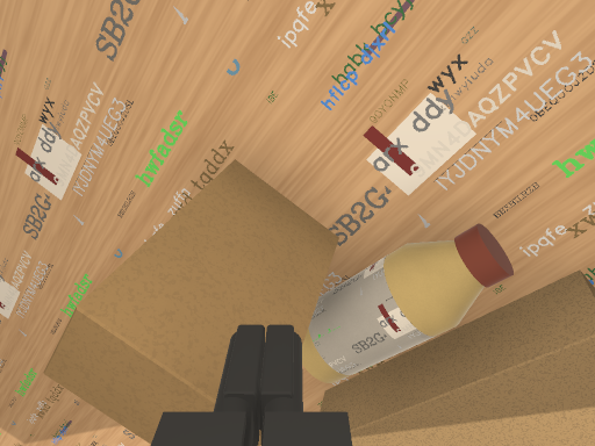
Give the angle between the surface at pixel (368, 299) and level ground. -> 50 deg
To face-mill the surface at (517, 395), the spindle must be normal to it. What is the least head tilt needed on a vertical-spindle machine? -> 0 deg
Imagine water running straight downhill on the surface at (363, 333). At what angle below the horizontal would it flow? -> 16 deg
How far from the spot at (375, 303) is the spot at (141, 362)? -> 0.12 m
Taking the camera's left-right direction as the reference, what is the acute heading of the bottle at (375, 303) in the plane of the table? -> 45 deg
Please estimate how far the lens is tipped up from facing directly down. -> 33 deg
